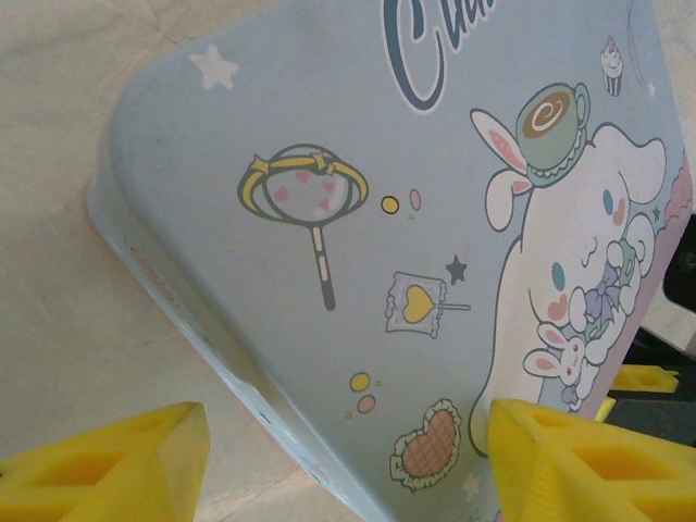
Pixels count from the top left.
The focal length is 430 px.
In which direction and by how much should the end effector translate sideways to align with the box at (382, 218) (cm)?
My estimate is 0.6 cm right.

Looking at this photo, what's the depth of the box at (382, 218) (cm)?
Depth: 7.5 cm.

